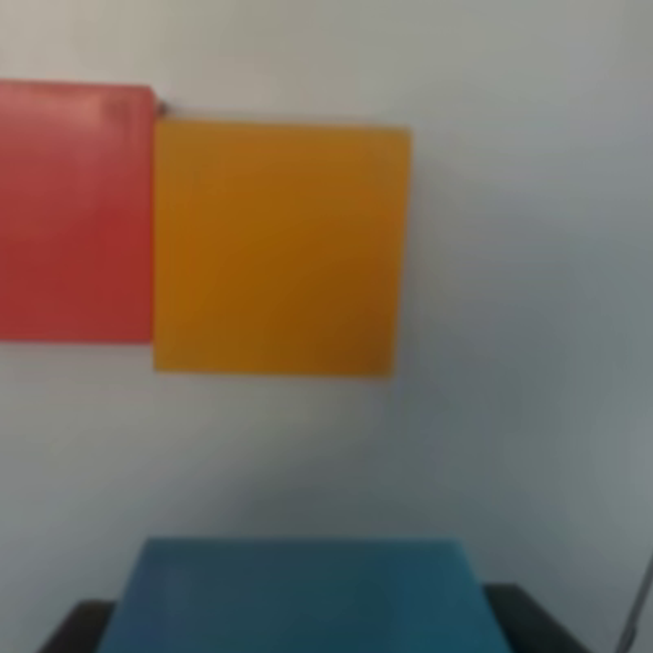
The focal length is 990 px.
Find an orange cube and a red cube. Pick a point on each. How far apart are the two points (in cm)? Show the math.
Orange cube: at (282, 248), depth ~ 15.7 cm
Red cube: at (23, 210), depth ~ 15.5 cm
Difference across the image ~ 4.1 cm
Depth difference = 15.7 - 15.5 = 0.2 cm
Distance = sqrt(difference across the image**2 + depth difference**2) = sqrt(4.1**2 + 0.2**2) = 4.1 cm
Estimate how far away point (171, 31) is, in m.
0.17
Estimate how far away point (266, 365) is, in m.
0.16
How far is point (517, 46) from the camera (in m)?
0.18
